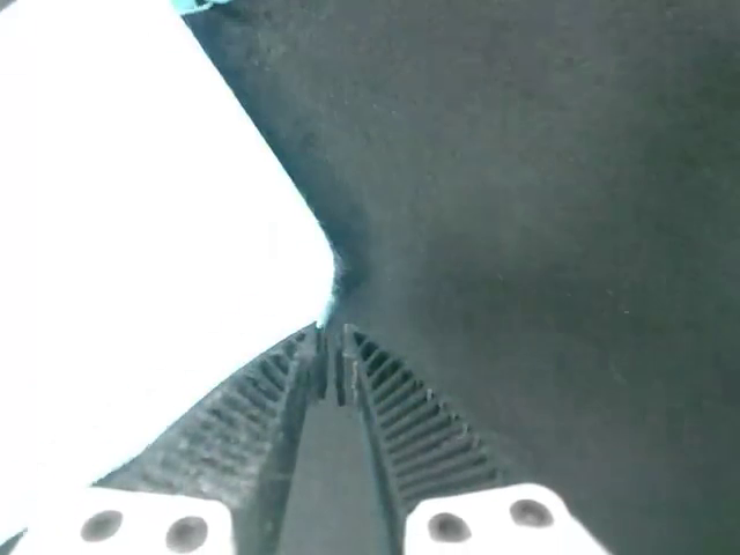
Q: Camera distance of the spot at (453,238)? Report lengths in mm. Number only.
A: 171
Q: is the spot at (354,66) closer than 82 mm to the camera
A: Nope.
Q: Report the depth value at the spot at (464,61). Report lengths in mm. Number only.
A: 170
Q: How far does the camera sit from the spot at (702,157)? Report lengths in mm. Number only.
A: 168
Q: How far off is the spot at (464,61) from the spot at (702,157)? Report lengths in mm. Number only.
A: 82
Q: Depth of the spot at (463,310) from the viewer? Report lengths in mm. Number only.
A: 171
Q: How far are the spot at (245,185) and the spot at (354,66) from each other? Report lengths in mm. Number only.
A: 53
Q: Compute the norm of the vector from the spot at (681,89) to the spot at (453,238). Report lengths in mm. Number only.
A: 86
